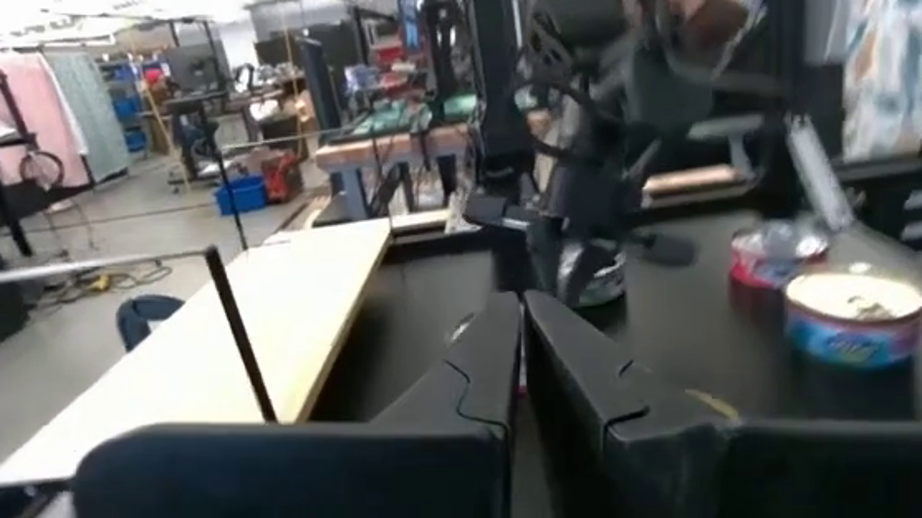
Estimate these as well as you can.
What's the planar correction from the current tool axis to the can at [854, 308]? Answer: 25.1 cm to the right / 12.4 cm down.
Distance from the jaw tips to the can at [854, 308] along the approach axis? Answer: 23.1 cm.
